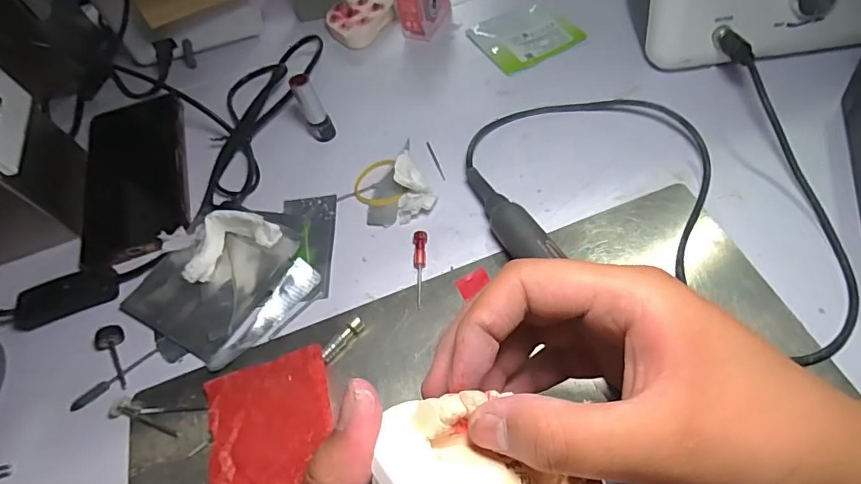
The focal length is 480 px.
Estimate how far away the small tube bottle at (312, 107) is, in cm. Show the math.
Opposite edges: (295, 75), (328, 141)
Physical size across the line of sight ~ 6.1 cm
Size in the image = sqrt((328 - 295)**2 + (141 - 75)**2) = 74 px
Depth = focal length * physical size / size in the image = 480 * 6.1 / 74 = 39.6 cm
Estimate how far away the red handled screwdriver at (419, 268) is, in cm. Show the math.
Opposite edges: (418, 230), (418, 309)
Physical size across the line of sight ~ 5.5 cm
Size in the image = 309 - 230 = 79 px
Depth = focal length * physical size / size in the image = 480 * 5.5 / 79 = 33.4 cm
